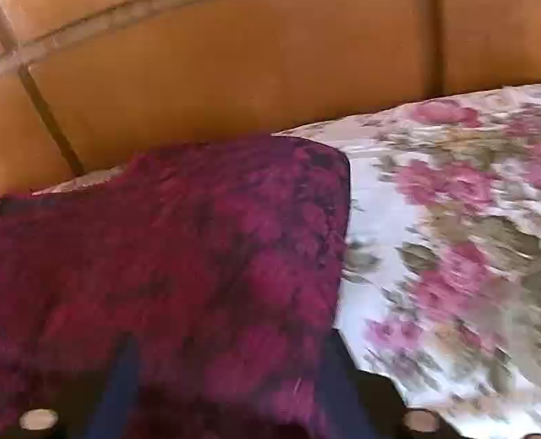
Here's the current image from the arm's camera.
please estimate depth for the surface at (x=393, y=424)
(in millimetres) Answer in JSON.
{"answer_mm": 74}
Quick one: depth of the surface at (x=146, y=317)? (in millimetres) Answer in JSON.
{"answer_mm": 195}
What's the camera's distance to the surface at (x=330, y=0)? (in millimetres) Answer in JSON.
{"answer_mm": 306}
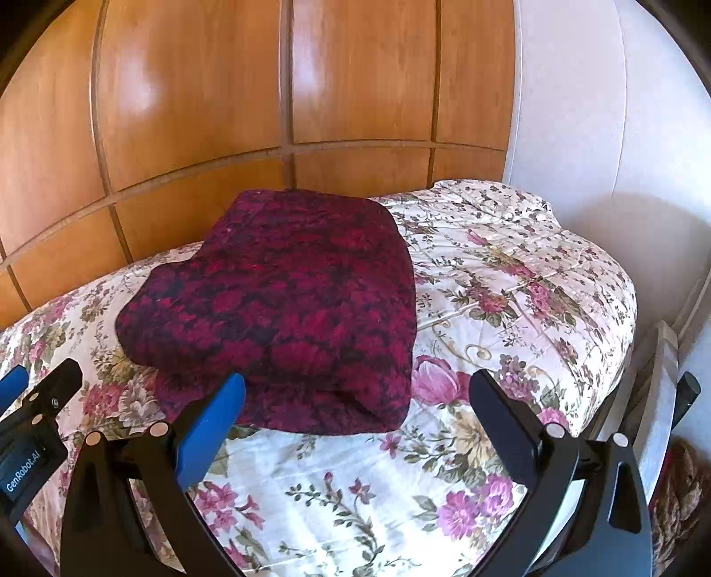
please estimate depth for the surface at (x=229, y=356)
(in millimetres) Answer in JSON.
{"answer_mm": 133}
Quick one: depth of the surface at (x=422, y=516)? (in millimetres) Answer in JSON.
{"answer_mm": 139}
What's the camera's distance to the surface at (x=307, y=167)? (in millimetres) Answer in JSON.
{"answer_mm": 532}
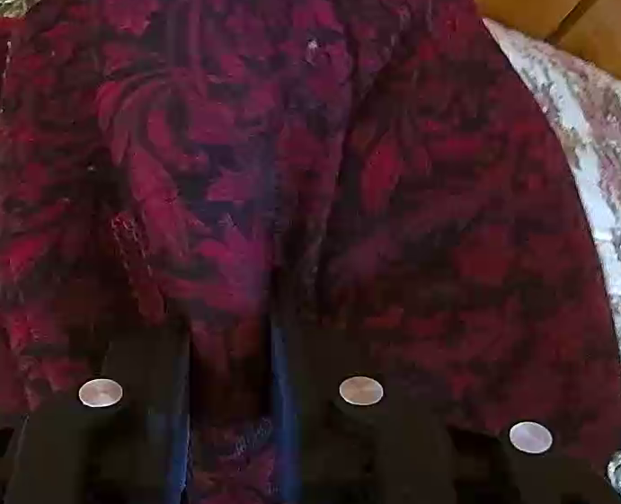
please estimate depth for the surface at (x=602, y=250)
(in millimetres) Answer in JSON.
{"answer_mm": 417}
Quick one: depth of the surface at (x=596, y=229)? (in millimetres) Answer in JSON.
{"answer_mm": 426}
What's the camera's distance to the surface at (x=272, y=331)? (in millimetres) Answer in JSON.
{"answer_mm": 106}
